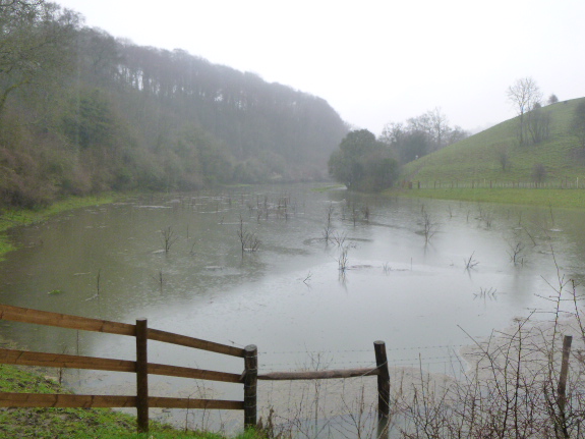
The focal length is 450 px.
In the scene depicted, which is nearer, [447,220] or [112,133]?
[447,220]

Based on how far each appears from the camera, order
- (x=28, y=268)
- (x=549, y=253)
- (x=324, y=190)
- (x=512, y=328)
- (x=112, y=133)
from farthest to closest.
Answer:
(x=324, y=190) → (x=112, y=133) → (x=549, y=253) → (x=28, y=268) → (x=512, y=328)

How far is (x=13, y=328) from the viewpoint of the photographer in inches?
307

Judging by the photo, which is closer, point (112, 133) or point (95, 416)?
point (95, 416)

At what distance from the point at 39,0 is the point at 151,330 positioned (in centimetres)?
1803

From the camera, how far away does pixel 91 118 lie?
126 feet

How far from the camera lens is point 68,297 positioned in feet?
32.0

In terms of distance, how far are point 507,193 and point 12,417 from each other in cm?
3806

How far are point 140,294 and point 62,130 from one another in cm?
2967

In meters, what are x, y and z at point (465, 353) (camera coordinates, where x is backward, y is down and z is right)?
(-6.56, 1.94, 2.49)

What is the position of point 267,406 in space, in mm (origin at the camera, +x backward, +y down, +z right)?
(-5485, 2257, -308)

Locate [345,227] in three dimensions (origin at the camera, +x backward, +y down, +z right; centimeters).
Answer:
(-2231, 40, 260)

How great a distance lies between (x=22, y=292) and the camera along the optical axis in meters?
9.94

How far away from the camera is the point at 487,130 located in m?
66.8

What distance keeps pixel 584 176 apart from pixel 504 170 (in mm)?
7923

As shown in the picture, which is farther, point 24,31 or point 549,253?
point 24,31

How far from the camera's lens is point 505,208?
30.7 m

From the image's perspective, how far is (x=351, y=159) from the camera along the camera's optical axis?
53908 mm

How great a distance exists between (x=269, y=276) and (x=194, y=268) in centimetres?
230

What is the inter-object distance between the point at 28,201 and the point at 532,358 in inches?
925

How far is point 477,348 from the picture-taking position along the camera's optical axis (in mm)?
7299

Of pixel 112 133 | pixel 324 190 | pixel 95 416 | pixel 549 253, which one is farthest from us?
pixel 324 190

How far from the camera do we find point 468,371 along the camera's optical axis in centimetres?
653
